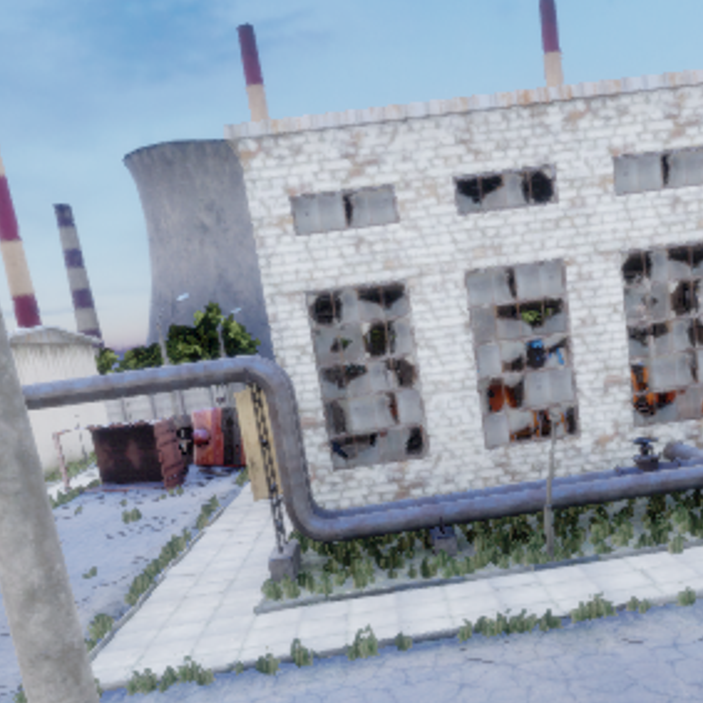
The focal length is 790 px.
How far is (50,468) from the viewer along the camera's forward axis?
4947cm

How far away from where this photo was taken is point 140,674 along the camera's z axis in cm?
1409

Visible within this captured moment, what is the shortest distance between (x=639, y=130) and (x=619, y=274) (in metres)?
3.88

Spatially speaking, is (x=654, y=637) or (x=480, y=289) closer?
(x=654, y=637)

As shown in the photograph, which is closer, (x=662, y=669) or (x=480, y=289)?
(x=662, y=669)

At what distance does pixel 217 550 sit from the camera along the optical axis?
23153 millimetres

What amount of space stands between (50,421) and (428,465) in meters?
34.7

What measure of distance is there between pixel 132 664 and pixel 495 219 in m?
15.0

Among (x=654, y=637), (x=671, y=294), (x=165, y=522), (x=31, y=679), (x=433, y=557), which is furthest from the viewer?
(x=671, y=294)

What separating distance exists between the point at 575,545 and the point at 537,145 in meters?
11.4

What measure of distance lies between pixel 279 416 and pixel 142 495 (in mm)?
19208

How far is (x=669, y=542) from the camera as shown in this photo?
633 inches

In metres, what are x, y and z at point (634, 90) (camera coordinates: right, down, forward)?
(7.81, -6.90, 22.54)

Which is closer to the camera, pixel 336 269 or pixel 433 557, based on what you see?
pixel 433 557

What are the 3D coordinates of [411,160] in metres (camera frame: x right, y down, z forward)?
(1.77, -5.01, 23.02)

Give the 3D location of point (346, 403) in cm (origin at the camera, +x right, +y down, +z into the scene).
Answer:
(-10, 291, 4141)

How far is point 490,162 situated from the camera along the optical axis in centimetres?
2294

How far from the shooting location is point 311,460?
23.1 m

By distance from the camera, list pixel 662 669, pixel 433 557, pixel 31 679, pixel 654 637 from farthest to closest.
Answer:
pixel 433 557
pixel 654 637
pixel 662 669
pixel 31 679

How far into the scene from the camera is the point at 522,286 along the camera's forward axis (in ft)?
132

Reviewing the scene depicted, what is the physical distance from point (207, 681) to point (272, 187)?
1410 centimetres

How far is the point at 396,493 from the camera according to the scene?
23047mm

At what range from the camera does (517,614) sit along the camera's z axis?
13.9 m
